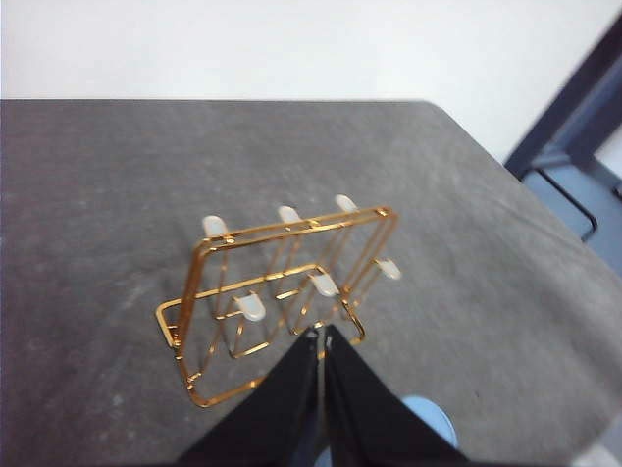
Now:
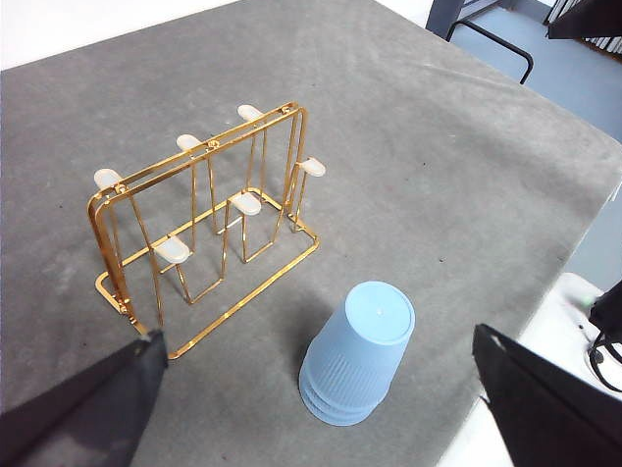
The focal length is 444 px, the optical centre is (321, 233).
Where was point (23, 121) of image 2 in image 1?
[142, 147]
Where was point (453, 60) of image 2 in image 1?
[527, 205]
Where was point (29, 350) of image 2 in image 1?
[81, 353]
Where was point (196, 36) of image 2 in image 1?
[305, 119]
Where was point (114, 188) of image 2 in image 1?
[222, 238]
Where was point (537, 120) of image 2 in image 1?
[597, 285]
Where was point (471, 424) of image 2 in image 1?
out of view
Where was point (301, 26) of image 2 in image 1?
[396, 136]
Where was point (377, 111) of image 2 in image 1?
[447, 230]
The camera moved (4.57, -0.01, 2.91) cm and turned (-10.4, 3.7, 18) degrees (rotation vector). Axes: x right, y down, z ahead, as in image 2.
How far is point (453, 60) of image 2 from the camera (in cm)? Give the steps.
Match in image 1: (527, 205)
Lens distortion: small
Corrected for the turn = (527, 205) rotated by (10.4, -3.7, -18) degrees = (470, 66)
Parallax in x = 470 - 453 = 17 px
Pixels from centre = 470 - 321 = 149 px
Depth = (focal length · move right - pixels from centre · move ahead) / parallax = (444 · 4.57 - 149 · 2.91) / 17 = (2029.08 - 433.59) / 17 = 1595.49 / 17 = 93.9 cm
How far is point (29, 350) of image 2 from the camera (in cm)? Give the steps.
Match in image 1: (81, 353)
Lens distortion: small
Corrected for the turn = (81, 353) rotated by (10.4, -3.7, -18) degrees = (92, 344)
Parallax in x = 92 - 29 = 63 px
Pixels from centre = 92 - 321 = -229 px
Depth = (focal length · move right - pixels from centre · move ahead) / parallax = (444 · 4.57 - (-229) · 2.91) / 63 = (2029.08 - (-666.39)) / 63 = 2695.47 / 63 = 42.8 cm
